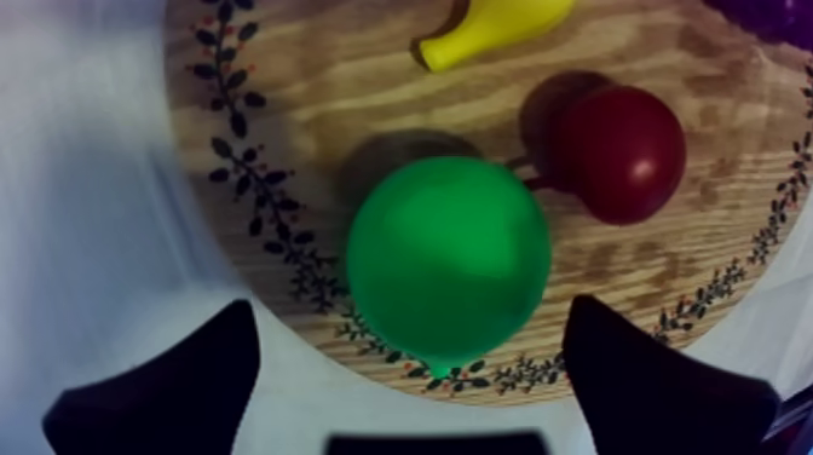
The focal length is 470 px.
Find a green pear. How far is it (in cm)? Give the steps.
Position in the image: (448, 265)
Edges: (373, 333), (522, 184)
Span in the image = sqrt((522 - 373)^2 + (333 - 184)^2) = 211 px
Physical span ≈ 7.0 cm
Depth = focal length * physical span / span in the image = 470 * 7.0 / 211 = 15.6 cm
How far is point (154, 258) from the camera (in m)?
0.18
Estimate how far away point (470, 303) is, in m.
0.15
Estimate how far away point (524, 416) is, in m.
0.24
